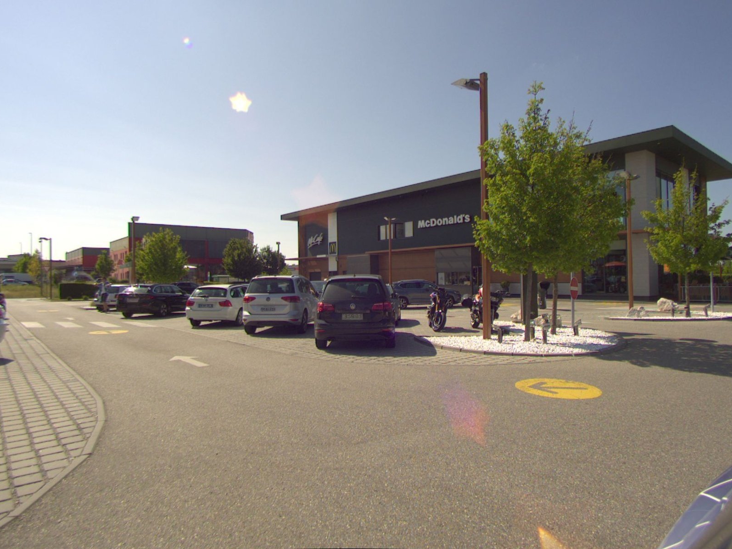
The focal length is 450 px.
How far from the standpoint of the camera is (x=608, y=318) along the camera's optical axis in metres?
16.4

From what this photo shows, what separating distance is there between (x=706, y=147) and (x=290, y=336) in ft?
97.5

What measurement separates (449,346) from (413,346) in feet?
2.71

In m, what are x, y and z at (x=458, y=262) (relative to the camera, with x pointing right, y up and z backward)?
(7.31, 0.92, -36.18)

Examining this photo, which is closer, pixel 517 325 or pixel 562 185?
pixel 562 185

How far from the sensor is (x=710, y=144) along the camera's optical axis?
2922cm

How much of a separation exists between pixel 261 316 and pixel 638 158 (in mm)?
25693

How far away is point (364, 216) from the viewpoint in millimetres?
46216

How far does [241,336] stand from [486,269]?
651cm

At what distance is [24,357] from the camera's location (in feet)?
28.7

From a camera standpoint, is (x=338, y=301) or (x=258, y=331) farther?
(x=258, y=331)

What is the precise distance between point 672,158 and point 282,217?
1536 inches

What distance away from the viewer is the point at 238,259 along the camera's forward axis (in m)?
54.3

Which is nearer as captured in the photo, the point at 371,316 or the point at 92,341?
the point at 371,316

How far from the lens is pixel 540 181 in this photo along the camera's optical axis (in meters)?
8.90

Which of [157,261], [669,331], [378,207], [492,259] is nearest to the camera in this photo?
[492,259]

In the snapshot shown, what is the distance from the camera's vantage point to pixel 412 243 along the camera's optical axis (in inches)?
1630

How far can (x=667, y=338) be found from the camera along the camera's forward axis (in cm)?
1052

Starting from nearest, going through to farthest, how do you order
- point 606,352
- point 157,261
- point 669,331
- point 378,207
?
point 606,352 → point 669,331 → point 157,261 → point 378,207

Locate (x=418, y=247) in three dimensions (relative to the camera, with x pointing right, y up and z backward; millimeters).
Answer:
(4421, 2178, -38704)

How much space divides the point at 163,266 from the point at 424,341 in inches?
1017

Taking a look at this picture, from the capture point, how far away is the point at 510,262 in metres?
9.80

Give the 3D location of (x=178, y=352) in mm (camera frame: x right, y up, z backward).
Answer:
(-3885, -1538, -9285)
